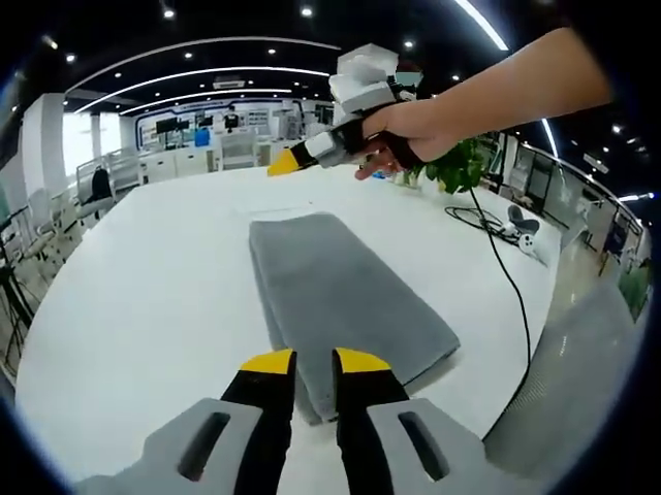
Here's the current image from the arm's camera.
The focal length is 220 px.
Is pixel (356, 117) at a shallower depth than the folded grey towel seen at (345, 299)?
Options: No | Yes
Yes
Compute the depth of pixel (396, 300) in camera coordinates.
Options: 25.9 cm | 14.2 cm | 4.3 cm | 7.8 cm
25.9 cm
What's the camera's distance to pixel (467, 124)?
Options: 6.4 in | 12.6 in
6.4 in
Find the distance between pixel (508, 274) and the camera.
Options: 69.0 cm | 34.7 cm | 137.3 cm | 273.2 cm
34.7 cm
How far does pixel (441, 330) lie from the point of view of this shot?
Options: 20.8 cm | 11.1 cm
20.8 cm
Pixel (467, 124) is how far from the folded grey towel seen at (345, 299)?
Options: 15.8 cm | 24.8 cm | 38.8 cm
24.8 cm
